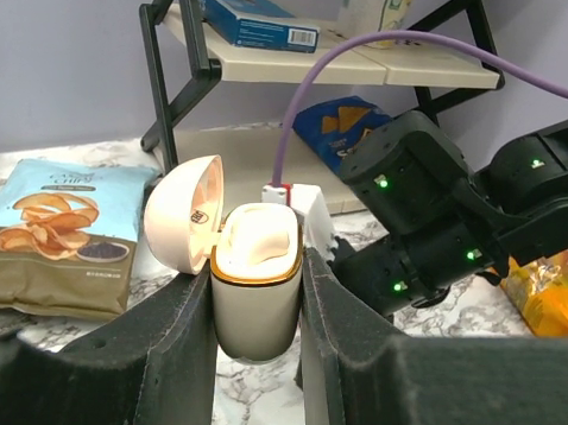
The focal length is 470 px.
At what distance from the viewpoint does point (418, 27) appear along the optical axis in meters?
0.85

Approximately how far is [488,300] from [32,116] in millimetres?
699

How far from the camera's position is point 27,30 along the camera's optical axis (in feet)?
1.99

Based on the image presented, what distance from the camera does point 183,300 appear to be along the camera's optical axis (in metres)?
0.10

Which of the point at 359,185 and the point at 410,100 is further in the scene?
the point at 410,100

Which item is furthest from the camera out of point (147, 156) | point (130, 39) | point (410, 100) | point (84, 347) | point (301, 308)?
point (410, 100)

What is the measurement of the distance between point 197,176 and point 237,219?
1.5cm

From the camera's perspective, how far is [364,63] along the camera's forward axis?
599 millimetres

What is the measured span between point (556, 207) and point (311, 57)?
1.217ft

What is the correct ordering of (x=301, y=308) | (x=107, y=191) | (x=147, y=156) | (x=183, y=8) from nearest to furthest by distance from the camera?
1. (x=301, y=308)
2. (x=183, y=8)
3. (x=107, y=191)
4. (x=147, y=156)

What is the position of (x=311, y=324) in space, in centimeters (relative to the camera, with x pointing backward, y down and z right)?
(-8.8, 2.1, 0.5)

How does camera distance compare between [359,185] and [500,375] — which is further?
[359,185]

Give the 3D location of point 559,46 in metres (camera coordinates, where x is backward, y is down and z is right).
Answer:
(-0.709, -0.257, 0.426)

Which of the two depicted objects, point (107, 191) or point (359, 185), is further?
point (107, 191)

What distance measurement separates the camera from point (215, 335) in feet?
0.39

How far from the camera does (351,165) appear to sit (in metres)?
0.33

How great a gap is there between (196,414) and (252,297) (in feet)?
0.09

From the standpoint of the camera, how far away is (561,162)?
287 millimetres

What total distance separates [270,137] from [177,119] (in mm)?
278

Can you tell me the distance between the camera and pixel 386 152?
297mm

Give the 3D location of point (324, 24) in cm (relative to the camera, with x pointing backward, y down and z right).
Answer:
(-76.9, -31.5, 6.9)

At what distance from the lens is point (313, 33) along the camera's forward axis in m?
0.58

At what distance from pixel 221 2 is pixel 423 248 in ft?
1.36
